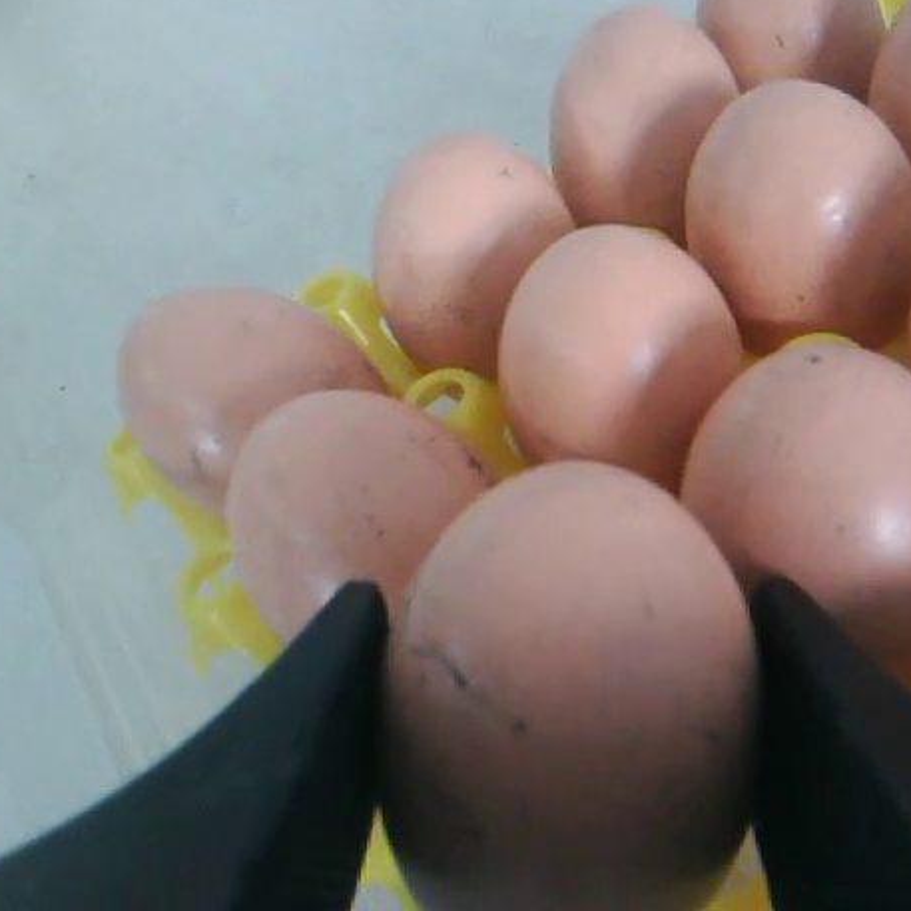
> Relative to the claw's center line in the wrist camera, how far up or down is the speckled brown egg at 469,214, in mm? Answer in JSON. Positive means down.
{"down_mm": -39}
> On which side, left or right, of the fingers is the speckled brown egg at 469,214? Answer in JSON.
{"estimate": "left"}
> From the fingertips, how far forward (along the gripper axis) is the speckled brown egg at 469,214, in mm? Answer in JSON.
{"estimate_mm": 80}
